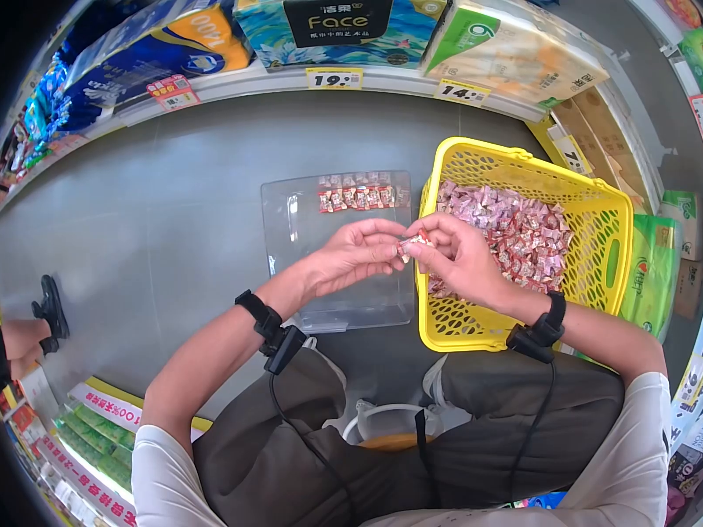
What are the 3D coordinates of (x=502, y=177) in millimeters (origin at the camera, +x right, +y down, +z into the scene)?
(324, -194, 505)

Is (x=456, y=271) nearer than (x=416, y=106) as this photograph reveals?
Yes

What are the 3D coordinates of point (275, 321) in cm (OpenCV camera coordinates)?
(-9.3, 6.8, 31.1)

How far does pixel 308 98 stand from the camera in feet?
1.635

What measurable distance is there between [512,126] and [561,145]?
0.476 ft

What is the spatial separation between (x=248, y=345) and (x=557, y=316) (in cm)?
35.8

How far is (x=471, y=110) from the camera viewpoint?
0.525 metres

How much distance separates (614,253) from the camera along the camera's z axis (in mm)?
368

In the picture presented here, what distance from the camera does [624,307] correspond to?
1.115ft

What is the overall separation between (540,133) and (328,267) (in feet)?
1.931

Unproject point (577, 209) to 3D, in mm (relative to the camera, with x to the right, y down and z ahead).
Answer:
(527, -137, 465)

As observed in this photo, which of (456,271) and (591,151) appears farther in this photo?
(591,151)

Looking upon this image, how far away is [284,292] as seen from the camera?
327 mm

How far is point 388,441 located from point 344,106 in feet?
2.396

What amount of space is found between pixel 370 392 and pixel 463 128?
701mm

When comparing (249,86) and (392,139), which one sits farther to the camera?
(392,139)

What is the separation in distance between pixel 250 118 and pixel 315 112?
146 mm

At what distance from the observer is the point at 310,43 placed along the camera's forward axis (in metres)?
0.309

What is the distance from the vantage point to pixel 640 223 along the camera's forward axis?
29.6 centimetres

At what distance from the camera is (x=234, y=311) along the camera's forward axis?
0.940 feet

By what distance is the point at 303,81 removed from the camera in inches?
16.18
